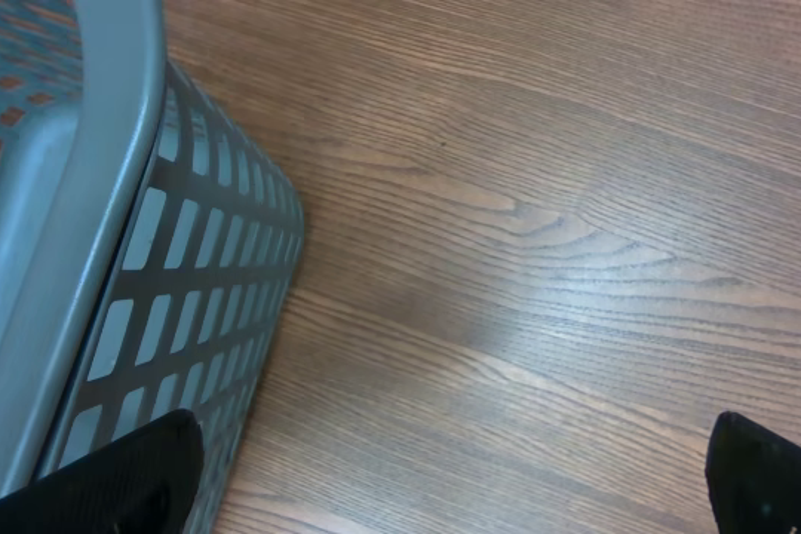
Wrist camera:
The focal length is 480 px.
Prompt: Along the approach direction, how far is the basket seen at 150,251 past the fingertips in millimetres? Roughly is fine. Leave out the unit.
Response: 79

Prompt: In which lateral direction, left or right, does the basket seen at 150,251 sit relative to the gripper?
Response: left

